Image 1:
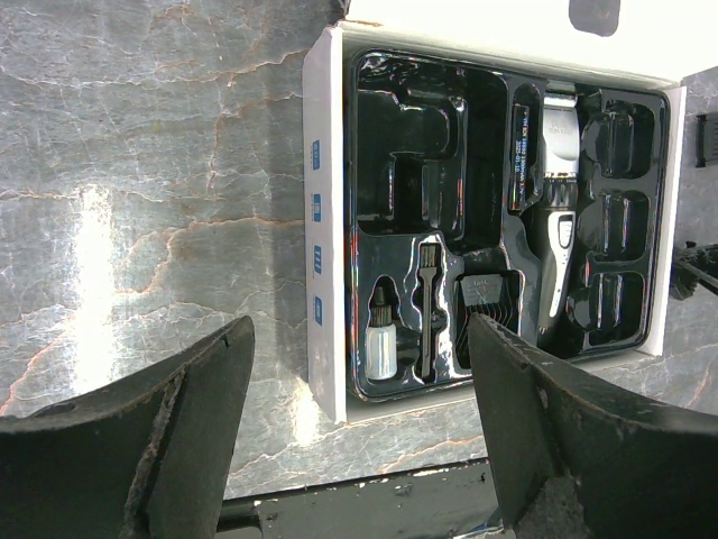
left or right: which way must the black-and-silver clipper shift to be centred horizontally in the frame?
left

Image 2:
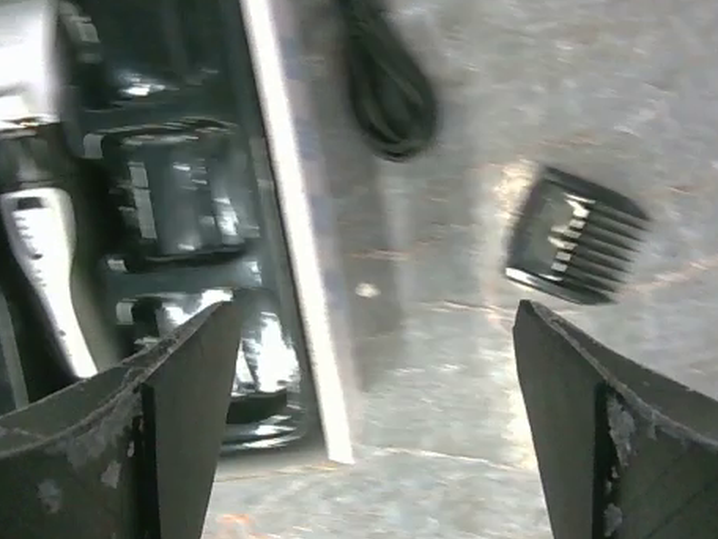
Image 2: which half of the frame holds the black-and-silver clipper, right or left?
left

